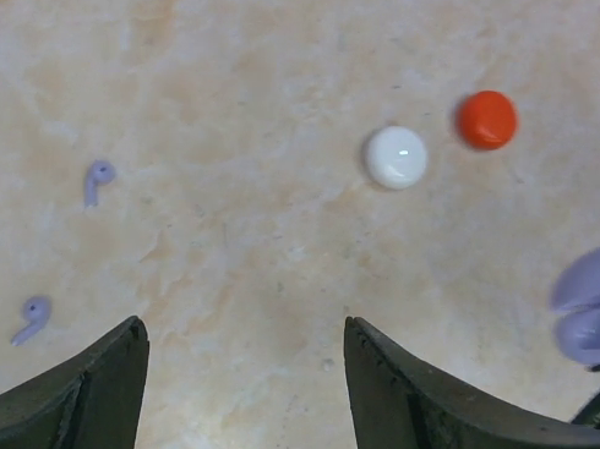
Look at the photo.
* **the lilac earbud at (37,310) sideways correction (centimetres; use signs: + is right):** -13.4
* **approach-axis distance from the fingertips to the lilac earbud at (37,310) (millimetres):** 93
